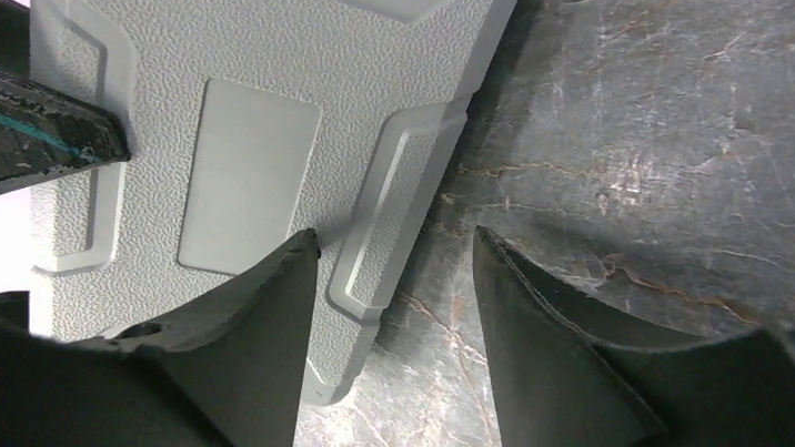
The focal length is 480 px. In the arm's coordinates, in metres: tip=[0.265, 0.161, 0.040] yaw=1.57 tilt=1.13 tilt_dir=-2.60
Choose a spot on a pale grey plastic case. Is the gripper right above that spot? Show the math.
Pale grey plastic case: at (279, 37)
Where the gripper would land: (466, 229)
Gap right in the picture ~ -0.003 m
Gap up in the picture ~ 0.056 m
Picture right, in the arm's axes = (cos(yaw), sin(yaw)) = (cos(1.57), sin(1.57)) = (0.001, 1.000)
Picture up, in the arm's axes = (-sin(yaw), cos(yaw)) = (-1.000, 0.001)
Move = gap right * picture right + gap up * picture up = -0.003 * (0.001, 1.000) + 0.056 * (-1.000, 0.001) = (-0.056, -0.003) m
Target = tip + move = (0.265, 0.161) + (-0.056, -0.003) = (0.209, 0.158) m
Distance to move = sqrt((-0.056)**2 + (-0.003)**2) = 0.056 m
Lined up (within 0.02 m)? 0.056 >= 0.02, so no
